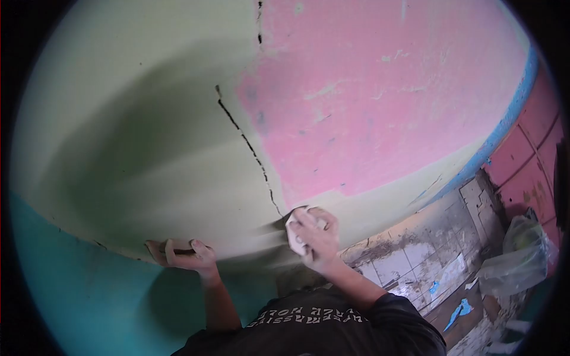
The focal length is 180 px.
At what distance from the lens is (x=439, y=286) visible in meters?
0.997

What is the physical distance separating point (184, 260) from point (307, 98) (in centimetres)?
33.5

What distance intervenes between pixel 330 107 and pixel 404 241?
1572 mm

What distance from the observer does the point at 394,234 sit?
1325 mm

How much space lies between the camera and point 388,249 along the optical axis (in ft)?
4.254

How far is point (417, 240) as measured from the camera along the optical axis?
1.241 meters

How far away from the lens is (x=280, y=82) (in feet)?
0.375

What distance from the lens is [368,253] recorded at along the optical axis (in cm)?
132.5

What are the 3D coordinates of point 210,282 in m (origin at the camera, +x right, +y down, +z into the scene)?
(-0.190, 0.237, 0.367)

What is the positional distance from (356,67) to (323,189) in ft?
0.645

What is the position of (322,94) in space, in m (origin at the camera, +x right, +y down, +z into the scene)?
(0.027, -0.074, 0.134)

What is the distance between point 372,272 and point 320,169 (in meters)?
1.407

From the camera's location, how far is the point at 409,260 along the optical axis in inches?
47.01

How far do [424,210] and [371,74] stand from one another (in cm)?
175.6

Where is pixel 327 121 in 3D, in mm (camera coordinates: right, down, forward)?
(36, -60, 163)

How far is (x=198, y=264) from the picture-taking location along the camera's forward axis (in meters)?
0.306

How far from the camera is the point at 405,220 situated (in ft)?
4.459

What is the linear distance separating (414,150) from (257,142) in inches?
11.35
